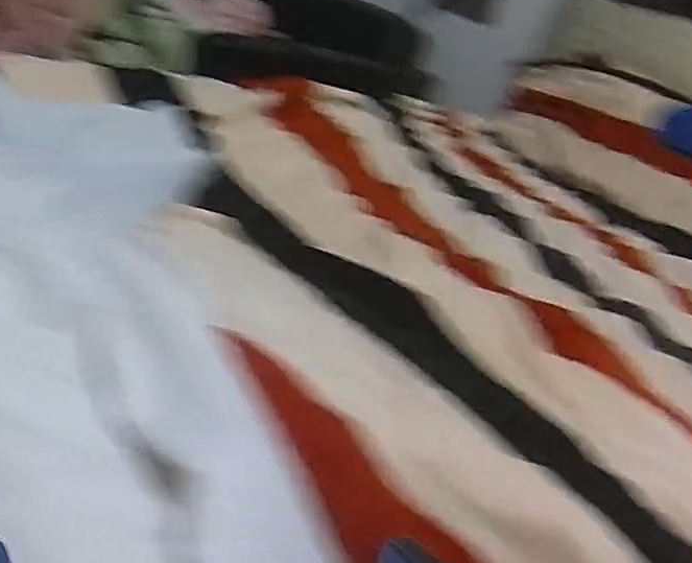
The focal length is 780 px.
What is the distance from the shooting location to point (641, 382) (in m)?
0.60

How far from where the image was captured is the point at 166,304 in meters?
0.38

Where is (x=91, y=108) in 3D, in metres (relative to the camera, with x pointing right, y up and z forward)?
(-0.219, 0.157, 0.651)

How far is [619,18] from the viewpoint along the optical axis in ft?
4.82

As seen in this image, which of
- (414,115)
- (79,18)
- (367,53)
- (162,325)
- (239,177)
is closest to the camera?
(162,325)

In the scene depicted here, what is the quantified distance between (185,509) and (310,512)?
5.2cm

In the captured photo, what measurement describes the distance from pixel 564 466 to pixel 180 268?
25.6cm

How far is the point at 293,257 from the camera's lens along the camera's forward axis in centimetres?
54.9

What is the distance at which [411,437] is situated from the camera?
37.3 cm

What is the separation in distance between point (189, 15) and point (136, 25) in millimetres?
122

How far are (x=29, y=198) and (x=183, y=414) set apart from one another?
19.2 cm

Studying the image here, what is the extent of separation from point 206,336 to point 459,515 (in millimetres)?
146

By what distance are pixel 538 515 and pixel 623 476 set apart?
4.76 inches

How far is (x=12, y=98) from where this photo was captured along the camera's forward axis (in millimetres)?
523

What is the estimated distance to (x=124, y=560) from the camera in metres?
0.22

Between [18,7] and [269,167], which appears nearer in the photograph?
[269,167]

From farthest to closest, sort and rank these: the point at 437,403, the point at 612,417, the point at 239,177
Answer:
the point at 239,177 → the point at 612,417 → the point at 437,403

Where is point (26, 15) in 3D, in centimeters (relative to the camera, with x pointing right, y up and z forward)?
(-50.8, 45.5, 116.1)

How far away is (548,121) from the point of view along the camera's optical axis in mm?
1365

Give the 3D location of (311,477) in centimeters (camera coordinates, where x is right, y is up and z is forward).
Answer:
(-1.3, -7.9, 30.7)

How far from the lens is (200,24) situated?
1.48 meters

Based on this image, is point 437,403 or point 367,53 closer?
point 437,403

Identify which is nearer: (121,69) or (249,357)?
(249,357)
